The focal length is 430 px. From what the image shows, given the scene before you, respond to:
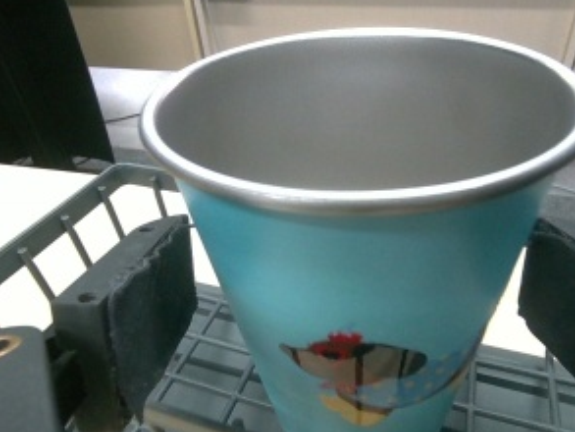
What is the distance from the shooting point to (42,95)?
1.25 m

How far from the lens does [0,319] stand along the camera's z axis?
267 mm

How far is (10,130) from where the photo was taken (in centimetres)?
133.9

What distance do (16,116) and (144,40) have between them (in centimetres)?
48.1

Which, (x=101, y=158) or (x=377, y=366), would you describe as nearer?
(x=377, y=366)

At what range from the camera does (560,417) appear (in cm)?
14.7

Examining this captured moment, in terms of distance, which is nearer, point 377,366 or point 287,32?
point 377,366

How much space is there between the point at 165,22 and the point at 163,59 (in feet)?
0.44

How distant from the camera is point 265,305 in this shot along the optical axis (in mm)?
66

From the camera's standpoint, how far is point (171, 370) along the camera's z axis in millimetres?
188

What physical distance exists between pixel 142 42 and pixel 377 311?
1652 mm

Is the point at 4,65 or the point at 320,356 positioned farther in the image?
the point at 4,65

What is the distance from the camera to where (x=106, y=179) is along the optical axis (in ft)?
0.59

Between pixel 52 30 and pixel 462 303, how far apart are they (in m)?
1.33

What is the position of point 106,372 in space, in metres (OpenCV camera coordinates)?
(-0.027, 0.023, 0.066)

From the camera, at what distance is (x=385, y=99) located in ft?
0.33

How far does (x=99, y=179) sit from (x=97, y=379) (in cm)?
12.8

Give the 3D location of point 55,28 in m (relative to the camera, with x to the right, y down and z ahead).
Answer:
(-0.593, -0.482, 1.123)

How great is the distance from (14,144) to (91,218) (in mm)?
1244

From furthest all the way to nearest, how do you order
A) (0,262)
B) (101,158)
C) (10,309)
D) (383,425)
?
(101,158) → (10,309) → (0,262) → (383,425)

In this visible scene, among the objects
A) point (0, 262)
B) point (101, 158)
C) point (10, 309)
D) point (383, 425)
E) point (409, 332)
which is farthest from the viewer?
point (101, 158)

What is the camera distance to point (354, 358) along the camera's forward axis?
0.07 meters

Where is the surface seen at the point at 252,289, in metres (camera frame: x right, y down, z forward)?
(-0.005, 0.011, 0.065)
